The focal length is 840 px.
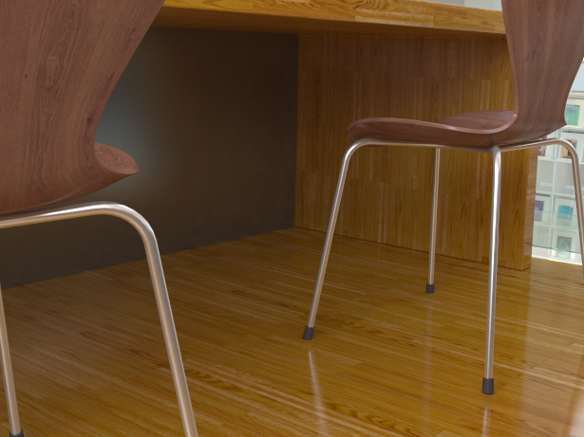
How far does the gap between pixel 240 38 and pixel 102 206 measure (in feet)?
4.96

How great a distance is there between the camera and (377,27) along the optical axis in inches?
64.4

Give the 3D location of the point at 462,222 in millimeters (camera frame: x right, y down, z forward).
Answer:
(429, 10, 2096)

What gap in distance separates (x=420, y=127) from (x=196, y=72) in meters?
0.93

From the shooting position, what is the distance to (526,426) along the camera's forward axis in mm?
1165

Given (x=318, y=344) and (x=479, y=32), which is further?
(x=479, y=32)

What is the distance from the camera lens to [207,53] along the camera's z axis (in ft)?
6.96

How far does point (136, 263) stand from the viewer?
2.03 meters

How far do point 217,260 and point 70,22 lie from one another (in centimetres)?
143

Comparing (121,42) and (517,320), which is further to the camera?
(517,320)

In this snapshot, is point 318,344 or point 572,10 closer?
point 572,10

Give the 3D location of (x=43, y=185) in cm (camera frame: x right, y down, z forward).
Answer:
(-20, -3, 70)

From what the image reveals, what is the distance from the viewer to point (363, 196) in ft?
7.53

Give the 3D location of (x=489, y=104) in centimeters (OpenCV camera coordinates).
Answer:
(48, -27, 200)

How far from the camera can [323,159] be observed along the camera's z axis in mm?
2370

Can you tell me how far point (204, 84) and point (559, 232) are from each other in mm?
964

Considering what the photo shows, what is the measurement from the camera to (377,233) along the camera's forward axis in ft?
7.47

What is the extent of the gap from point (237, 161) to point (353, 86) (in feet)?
1.22

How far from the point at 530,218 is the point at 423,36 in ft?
1.73

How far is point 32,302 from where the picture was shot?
170cm

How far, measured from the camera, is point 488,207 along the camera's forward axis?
2042mm

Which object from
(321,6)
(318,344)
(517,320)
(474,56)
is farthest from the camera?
(474,56)

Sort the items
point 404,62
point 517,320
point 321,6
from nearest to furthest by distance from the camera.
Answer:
point 321,6
point 517,320
point 404,62
